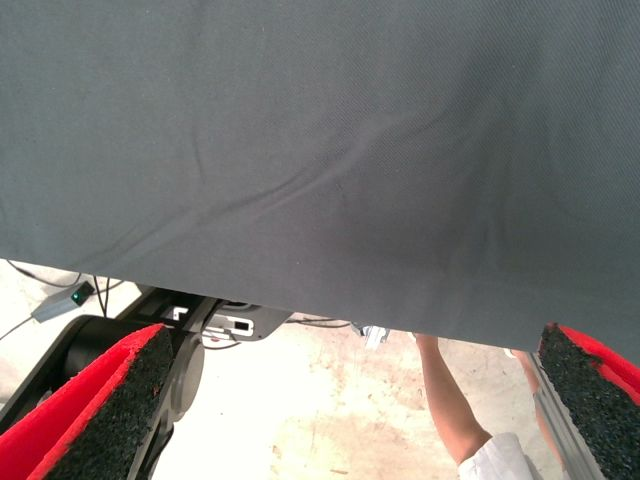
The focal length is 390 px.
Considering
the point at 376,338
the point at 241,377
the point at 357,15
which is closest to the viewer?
the point at 357,15

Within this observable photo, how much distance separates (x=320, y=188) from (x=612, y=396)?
0.158 meters

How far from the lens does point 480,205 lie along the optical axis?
0.206 m

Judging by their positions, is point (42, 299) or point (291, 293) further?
point (42, 299)

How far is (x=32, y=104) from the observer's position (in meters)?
0.189

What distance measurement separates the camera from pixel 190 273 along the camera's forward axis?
0.788 ft

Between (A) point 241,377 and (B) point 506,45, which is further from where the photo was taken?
(A) point 241,377

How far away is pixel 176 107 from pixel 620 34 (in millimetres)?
200

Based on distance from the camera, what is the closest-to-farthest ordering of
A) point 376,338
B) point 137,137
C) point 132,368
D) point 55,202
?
point 132,368
point 137,137
point 55,202
point 376,338

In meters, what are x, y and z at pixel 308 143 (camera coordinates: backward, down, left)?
(-0.194, -0.052, 0.007)

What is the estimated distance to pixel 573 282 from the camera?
228 millimetres

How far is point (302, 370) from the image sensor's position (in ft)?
5.120

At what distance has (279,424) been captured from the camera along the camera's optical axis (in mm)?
1776

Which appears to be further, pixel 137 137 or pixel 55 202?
pixel 55 202

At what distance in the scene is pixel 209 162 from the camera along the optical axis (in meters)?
0.202

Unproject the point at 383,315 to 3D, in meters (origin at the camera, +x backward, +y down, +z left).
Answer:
(-0.250, 0.044, -0.040)

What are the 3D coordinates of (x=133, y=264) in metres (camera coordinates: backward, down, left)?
(-0.238, 0.011, 0.117)

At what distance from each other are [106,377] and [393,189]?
163 mm

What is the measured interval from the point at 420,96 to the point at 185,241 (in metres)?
0.151

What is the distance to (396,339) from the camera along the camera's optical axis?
1448 mm

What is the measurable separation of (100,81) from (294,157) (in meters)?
0.099

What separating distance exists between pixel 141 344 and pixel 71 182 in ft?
0.567

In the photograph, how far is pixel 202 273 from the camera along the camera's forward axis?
24.0cm
